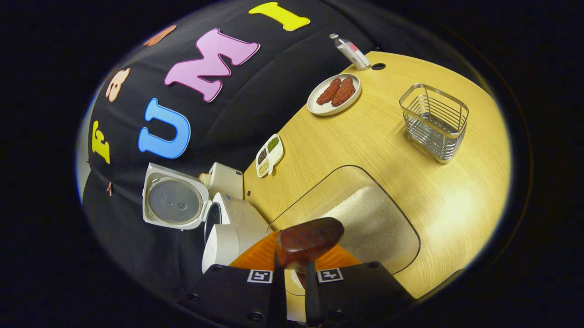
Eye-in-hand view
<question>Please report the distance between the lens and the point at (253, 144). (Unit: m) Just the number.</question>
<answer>0.702</answer>
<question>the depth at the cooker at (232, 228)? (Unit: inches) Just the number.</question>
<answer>9.7</answer>
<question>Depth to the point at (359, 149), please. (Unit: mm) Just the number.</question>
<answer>286</answer>
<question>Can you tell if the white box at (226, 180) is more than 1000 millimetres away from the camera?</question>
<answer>No.</answer>
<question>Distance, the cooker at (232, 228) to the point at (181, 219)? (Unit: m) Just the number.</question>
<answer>0.314</answer>
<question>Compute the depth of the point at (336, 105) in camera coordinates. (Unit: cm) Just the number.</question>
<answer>37.4</answer>
